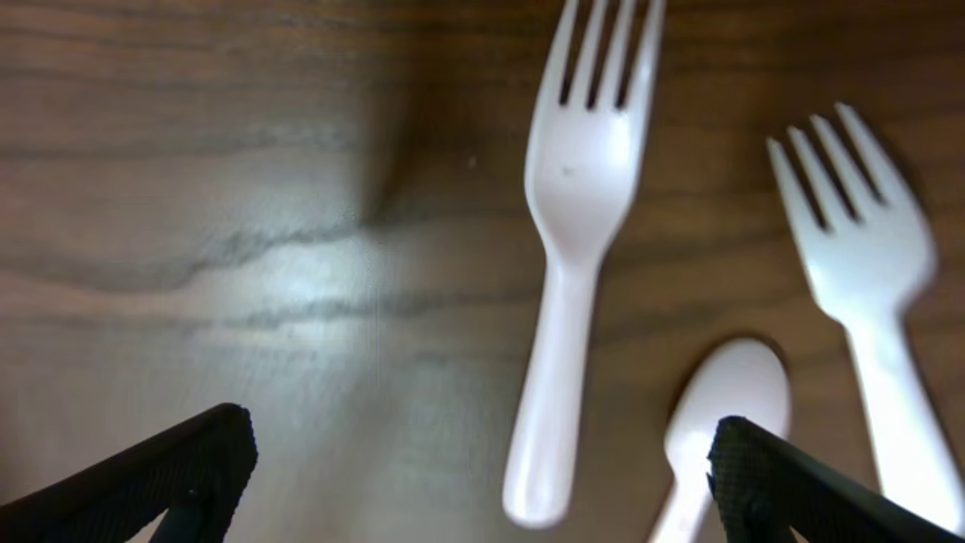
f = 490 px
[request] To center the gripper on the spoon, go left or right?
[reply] Relative to the gripper, the spoon is on the right.
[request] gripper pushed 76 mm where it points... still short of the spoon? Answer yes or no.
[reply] No
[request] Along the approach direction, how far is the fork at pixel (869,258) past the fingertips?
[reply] The fork at pixel (869,258) lies ahead of the gripper tips, along the gripper axis, by 40 mm.
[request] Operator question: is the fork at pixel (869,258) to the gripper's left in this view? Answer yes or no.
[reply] No
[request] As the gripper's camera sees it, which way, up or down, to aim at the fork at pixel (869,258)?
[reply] To point straight at the fork at pixel (869,258), the robot's hand shifts in its camera picture up.
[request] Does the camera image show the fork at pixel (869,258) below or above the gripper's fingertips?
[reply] In the camera image, the fork at pixel (869,258) is above the gripper's fingertips.
